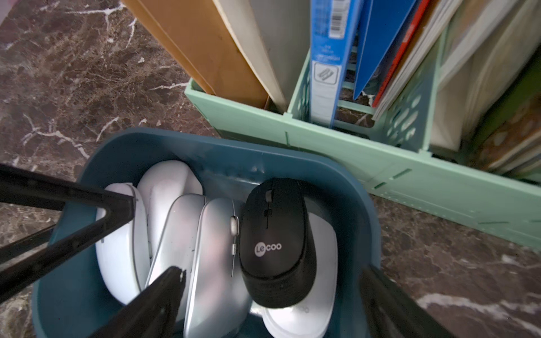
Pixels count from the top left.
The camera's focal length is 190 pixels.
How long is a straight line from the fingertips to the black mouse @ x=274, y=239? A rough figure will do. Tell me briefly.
4 centimeters from the fingertips.
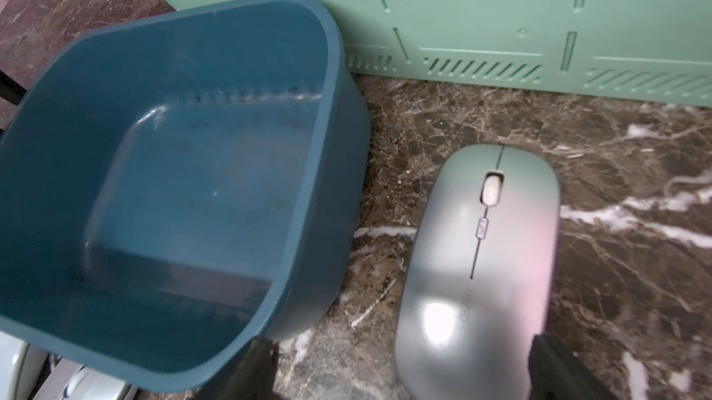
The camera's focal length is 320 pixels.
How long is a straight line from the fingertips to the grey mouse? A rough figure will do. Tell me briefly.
5 centimeters from the fingertips.
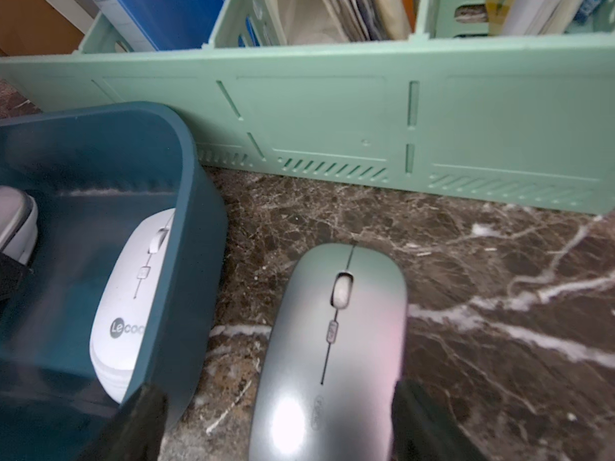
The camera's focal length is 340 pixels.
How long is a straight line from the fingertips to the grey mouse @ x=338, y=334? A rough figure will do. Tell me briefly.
5 centimeters from the fingertips.
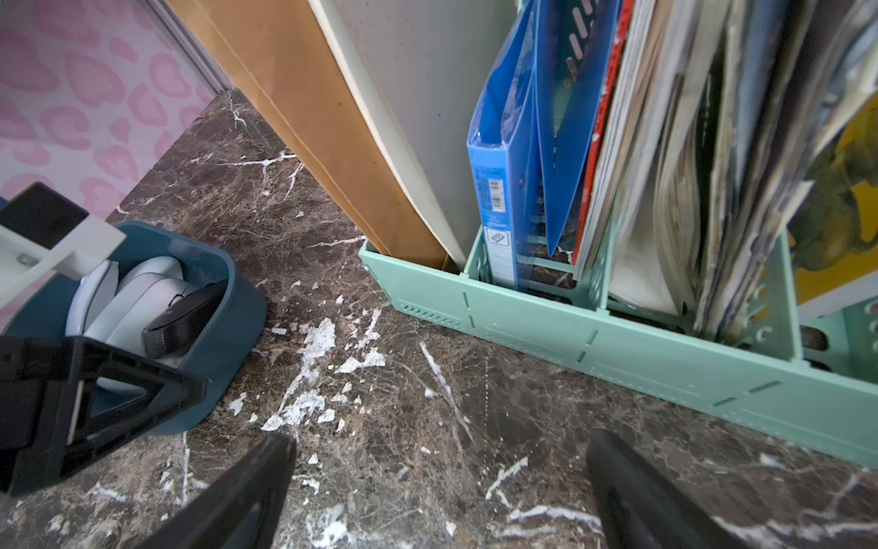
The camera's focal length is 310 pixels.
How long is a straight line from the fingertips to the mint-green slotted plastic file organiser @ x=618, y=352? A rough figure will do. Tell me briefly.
14 centimeters from the fingertips.
